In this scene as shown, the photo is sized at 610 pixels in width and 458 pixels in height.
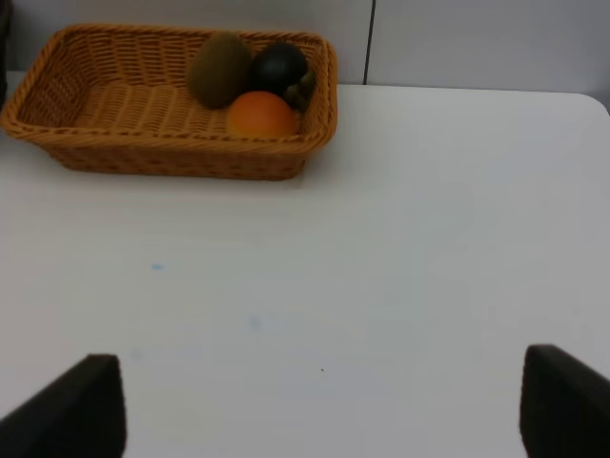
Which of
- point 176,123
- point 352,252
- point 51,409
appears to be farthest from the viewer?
point 176,123

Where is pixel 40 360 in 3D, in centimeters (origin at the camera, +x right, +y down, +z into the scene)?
(-19.5, 9.5, 43.2)

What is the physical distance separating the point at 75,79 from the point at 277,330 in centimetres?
39.8

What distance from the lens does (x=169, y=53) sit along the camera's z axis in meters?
0.666

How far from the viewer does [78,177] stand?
1.908 feet

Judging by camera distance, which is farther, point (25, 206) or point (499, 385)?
point (25, 206)

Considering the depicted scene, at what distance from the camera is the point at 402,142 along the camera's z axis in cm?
63.3

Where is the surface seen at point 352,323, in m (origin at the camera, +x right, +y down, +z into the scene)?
(0.039, 0.073, 0.459)

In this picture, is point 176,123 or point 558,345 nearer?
point 558,345

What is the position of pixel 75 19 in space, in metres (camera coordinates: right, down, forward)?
(-0.262, -0.245, 0.668)

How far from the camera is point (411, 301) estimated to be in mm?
477

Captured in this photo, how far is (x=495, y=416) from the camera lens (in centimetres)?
40.6

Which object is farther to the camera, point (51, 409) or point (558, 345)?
point (558, 345)

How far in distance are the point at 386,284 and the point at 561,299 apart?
5.67 inches

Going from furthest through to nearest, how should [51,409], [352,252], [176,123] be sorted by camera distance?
1. [176,123]
2. [352,252]
3. [51,409]

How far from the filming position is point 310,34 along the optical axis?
651 mm

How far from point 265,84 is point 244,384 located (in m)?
0.330

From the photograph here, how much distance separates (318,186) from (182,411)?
0.866 ft

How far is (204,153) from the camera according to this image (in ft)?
1.747

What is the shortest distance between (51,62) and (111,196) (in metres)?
0.166

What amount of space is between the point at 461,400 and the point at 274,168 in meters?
0.271

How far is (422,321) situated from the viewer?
46.2cm

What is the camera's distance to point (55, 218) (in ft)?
1.770
